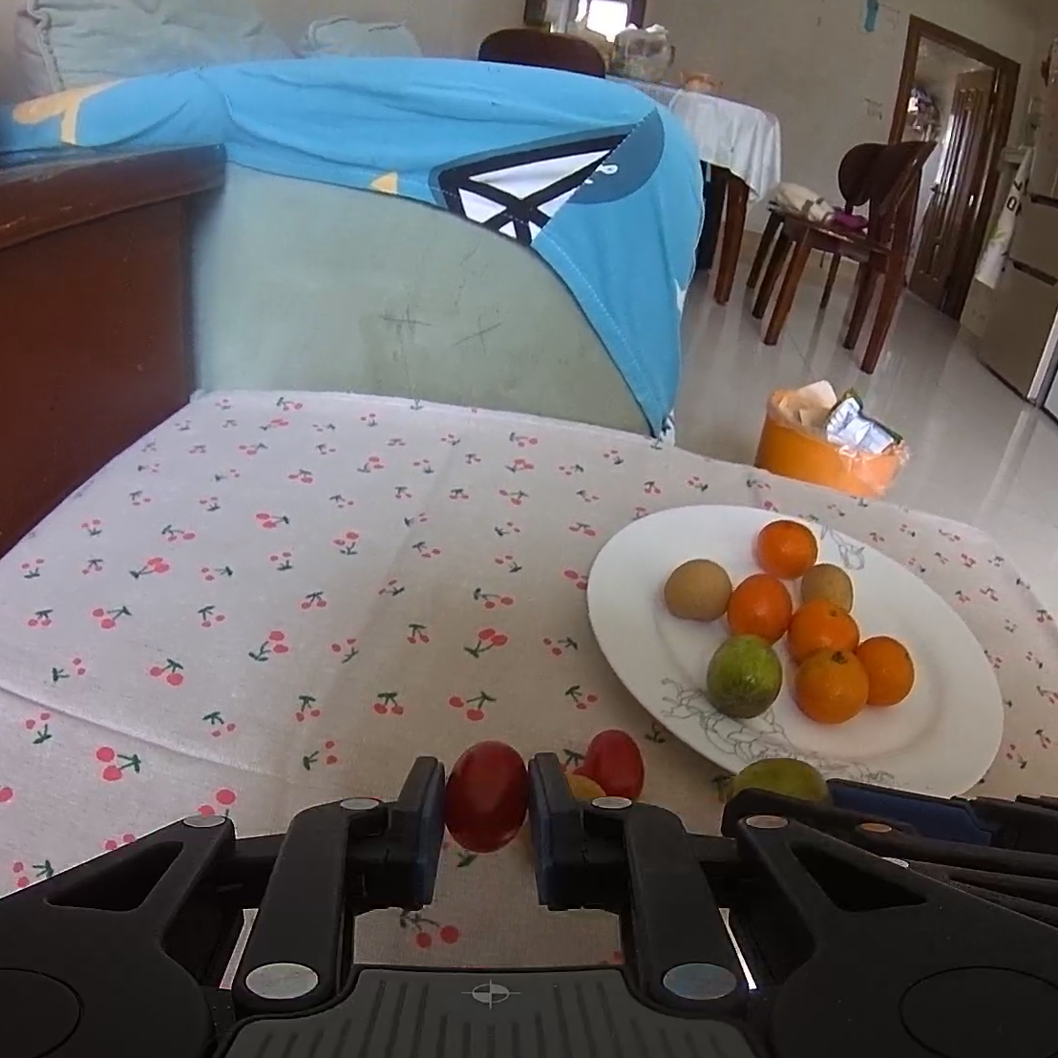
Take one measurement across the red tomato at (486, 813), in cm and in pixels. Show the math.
Actual size: about 2.3 cm
Edge pixels: (486, 742), (486, 852)
Apparent size = 852 - 742 = 110 px
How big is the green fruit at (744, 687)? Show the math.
Actual size: about 3.1 cm
Edge pixels: (744, 635), (744, 718)
Apparent size = 718 - 635 = 83 px
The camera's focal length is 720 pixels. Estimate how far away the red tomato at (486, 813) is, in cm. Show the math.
Distance from the camera = focal length * actual size / apparent size = 720 * 2.3 / 110 = 15.1 cm
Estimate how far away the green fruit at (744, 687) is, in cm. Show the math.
Distance from the camera = focal length * actual size / apparent size = 720 * 3.1 / 83 = 26.9 cm
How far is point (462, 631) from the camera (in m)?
0.29
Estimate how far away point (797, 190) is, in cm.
186.4
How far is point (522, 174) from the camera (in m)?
0.35
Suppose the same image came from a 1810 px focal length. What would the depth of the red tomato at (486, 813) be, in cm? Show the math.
Distance from the camera = focal length * actual size / apparent size = 1810 * 2.3 / 110 = 37.8 cm
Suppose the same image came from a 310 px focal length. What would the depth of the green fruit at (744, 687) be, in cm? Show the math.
Distance from the camera = focal length * actual size / apparent size = 310 * 3.1 / 83 = 11.6 cm
